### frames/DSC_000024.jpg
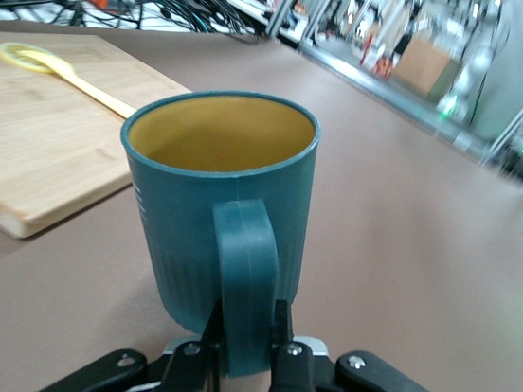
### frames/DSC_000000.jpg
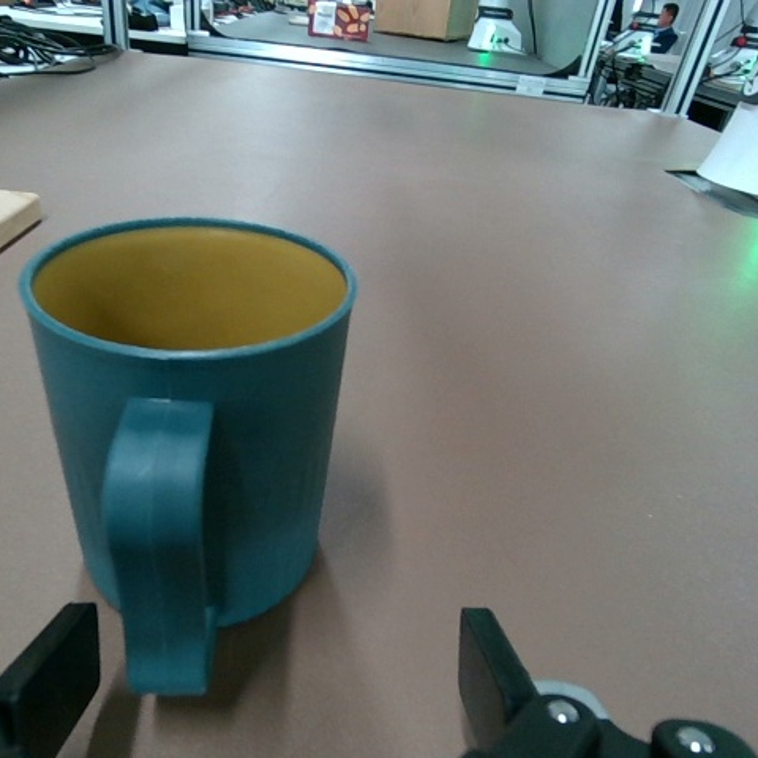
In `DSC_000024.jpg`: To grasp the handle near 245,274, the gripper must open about 1.8 cm.
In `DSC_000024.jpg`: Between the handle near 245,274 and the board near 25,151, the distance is 23.4 cm.
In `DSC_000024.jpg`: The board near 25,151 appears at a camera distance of 26.1 cm.
